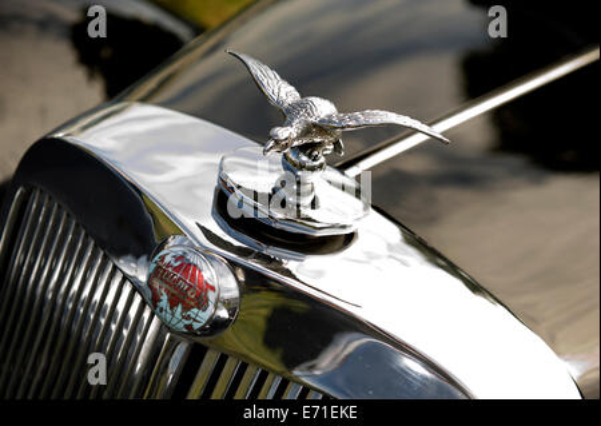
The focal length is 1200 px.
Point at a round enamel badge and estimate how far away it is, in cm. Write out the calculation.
Location: (182, 289)
Endpoints: (171, 247), (194, 331)
Apparent size = √((194 − 171)² + (331 − 247)²) = 87 px
Actual size ≈ 5.5 cm
Distance = focal length × actual size ÷ apparent size = 1200 × 5.5 ÷ 87 = 75.9 cm
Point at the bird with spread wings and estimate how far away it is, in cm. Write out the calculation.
Location: (315, 112)
Endpoints: (227, 51), (446, 142)
Apparent size = √((446 − 227)² + (142 − 51)²) = 237 px
Actual size ≈ 14.6 cm
Distance = focal length × actual size ÷ apparent size = 1200 × 14.6 ÷ 237 = 73.9 cm
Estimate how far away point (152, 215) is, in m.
0.794
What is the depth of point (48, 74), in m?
1.046
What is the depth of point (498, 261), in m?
0.818
